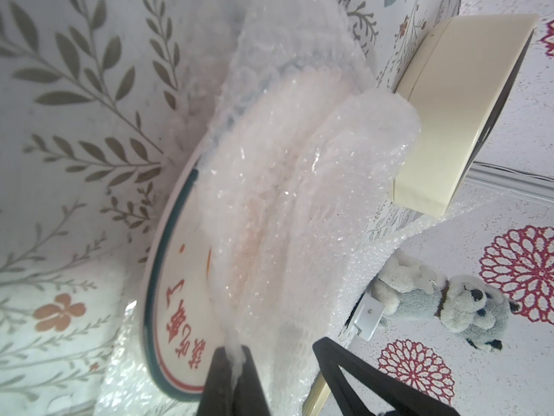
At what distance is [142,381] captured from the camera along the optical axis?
11.0 cm

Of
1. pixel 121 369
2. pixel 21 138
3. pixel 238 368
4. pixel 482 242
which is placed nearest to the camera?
pixel 21 138

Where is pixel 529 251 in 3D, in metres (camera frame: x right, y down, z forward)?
(0.590, 0.099, 0.708)

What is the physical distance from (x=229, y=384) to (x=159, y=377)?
5.7cm

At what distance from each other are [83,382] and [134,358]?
20mm

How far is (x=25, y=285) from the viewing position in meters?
0.063

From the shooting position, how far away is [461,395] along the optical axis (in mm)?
722

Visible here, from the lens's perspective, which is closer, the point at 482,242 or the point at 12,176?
the point at 12,176

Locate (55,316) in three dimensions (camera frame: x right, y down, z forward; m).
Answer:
(-0.072, 0.033, 0.072)

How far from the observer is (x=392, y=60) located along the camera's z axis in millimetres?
217

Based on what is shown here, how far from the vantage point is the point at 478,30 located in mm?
226

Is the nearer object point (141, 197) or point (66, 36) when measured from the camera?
point (66, 36)

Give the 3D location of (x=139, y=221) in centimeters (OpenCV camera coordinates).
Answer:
(-4.9, 0.5, 8.5)

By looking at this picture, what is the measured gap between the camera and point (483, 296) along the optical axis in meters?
0.526

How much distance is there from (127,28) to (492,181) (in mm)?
907

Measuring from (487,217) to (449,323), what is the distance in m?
0.342

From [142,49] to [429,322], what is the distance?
90.6cm

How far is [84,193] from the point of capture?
68mm

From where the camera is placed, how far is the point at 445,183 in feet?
0.836

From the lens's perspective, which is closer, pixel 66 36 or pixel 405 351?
pixel 66 36

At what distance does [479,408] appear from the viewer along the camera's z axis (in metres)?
0.703

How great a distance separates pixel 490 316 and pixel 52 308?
2.152 ft

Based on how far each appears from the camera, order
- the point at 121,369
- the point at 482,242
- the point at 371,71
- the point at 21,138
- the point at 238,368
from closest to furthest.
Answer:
the point at 21,138
the point at 238,368
the point at 121,369
the point at 371,71
the point at 482,242
